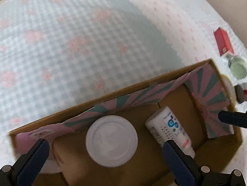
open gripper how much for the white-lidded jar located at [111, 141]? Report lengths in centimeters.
6.3 cm.
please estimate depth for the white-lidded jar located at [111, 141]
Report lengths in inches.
6.0 in.
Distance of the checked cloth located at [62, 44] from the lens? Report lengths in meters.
0.226 m.
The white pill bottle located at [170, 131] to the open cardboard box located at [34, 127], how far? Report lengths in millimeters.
171 mm.
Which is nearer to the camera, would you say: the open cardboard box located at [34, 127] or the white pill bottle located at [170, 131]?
The open cardboard box.
